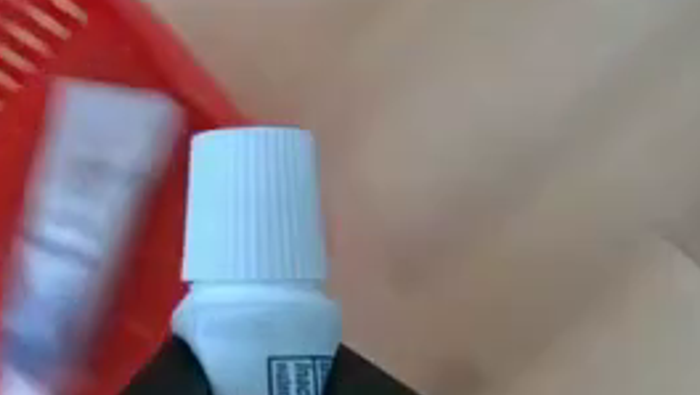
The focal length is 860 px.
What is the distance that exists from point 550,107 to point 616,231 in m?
0.03

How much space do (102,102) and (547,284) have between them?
124 millimetres

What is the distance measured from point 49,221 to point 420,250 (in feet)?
0.32

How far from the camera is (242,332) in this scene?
0.09m

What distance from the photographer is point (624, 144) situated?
0.21 m

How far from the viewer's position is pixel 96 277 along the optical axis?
21.6 centimetres

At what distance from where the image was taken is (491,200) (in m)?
0.22

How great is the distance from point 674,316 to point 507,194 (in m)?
0.04

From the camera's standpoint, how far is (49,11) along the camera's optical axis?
0.749 ft

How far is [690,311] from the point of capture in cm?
20.9

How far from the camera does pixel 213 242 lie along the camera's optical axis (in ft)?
0.33

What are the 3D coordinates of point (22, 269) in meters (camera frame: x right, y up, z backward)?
(-0.088, -0.019, -0.219)

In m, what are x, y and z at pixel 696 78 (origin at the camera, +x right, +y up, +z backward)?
(0.076, 0.027, -0.214)

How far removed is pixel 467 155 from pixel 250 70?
6.1cm

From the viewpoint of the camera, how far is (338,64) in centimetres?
22.8

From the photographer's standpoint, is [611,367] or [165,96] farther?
[165,96]

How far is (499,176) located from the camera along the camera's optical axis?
8.59 inches

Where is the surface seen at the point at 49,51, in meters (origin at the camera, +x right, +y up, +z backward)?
(-0.086, 0.042, -0.236)

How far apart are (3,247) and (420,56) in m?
0.13
